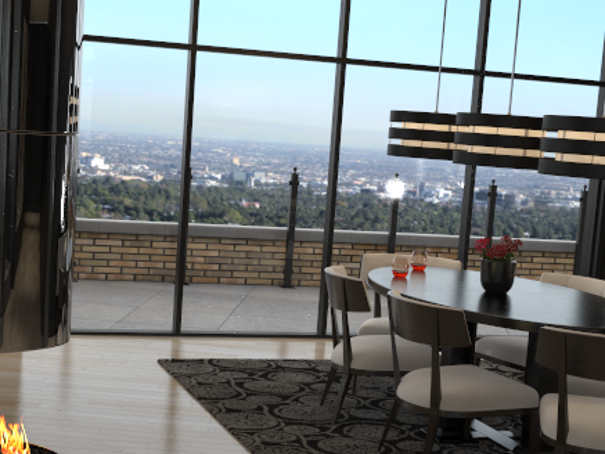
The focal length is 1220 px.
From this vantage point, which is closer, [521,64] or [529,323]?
[529,323]

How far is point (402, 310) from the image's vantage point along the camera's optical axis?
5.61 m

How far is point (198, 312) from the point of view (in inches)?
346

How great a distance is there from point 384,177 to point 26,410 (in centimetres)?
373

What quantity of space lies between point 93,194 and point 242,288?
1.27 meters

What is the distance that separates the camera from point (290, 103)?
348 inches

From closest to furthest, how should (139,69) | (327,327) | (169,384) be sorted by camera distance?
(169,384)
(139,69)
(327,327)

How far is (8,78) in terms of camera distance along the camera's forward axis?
3.21 metres

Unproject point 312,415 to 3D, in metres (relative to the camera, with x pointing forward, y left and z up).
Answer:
(6.52, -0.05, -1.02)

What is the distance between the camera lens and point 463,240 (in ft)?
30.6

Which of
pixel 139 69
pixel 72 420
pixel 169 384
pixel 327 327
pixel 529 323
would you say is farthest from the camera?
pixel 327 327

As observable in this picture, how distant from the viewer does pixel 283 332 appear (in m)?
9.00

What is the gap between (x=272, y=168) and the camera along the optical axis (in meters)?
8.85

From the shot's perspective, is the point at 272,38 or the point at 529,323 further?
the point at 272,38

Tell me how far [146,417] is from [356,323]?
3.13 meters

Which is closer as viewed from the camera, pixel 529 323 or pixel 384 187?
pixel 529 323

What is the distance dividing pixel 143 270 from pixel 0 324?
17.6 ft

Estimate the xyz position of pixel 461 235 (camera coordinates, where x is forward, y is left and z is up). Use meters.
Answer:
(9.35, -1.22, -0.07)

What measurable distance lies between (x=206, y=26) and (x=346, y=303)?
10.0 feet

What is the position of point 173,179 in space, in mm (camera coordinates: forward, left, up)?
(8634, 904, 332)

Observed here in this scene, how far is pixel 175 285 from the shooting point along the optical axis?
872 cm

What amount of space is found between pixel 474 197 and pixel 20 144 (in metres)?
6.44

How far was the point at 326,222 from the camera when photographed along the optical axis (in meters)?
9.01
